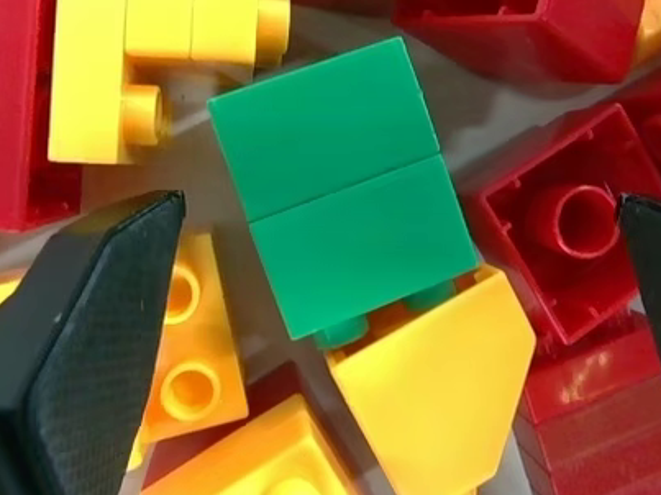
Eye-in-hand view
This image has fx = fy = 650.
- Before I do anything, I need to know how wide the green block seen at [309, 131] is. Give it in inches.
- 0.7 inches
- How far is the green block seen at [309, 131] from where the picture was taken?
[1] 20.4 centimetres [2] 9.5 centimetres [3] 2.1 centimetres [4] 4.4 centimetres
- [2]
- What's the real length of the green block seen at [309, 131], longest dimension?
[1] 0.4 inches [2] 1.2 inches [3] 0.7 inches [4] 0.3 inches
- [2]
